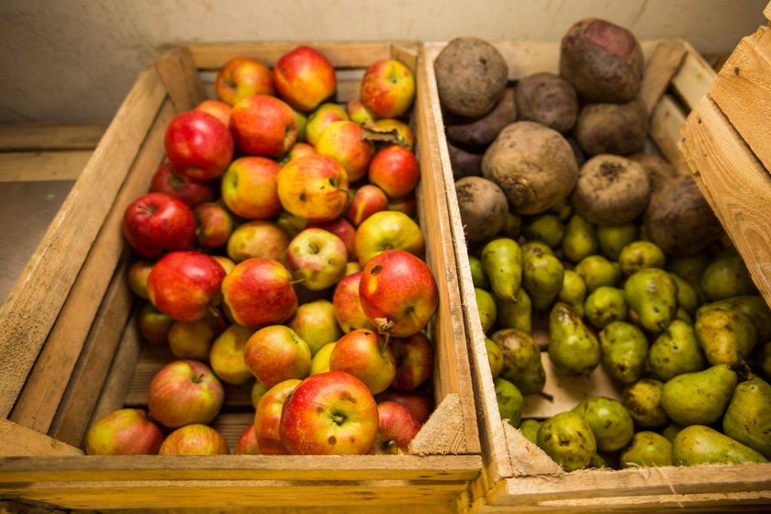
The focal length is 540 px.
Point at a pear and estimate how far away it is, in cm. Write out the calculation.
Position in the image: (698, 395)
Edges: (664, 410), (738, 377)
Size in the image = √((738 − 664)² + (410 − 377)²) = 81 px
True size ≈ 7.9 cm
Depth = focal length × true size / size in the image = 540 × 7.9 / 81 = 52.7 cm
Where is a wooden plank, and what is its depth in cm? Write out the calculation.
Position in the image: (87, 293)
Edges: (27, 425), (170, 103)
Size in the image = √((170 − 27)² + (425 − 103)²) = 352 px
True size ≈ 36.4 cm
Depth = focal length × true size / size in the image = 540 × 36.4 / 352 = 55.8 cm
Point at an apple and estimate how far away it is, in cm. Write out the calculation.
Position in the image: (329, 416)
Edges: (279, 425), (376, 408)
Size in the image = √((376 − 279)² + (425 − 408)²) = 98 px
True size ≈ 8.0 cm
Depth = focal length × true size / size in the image = 540 × 8.0 / 98 = 44.1 cm
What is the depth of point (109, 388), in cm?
60.3
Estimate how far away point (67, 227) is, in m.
0.552
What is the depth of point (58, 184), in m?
0.748
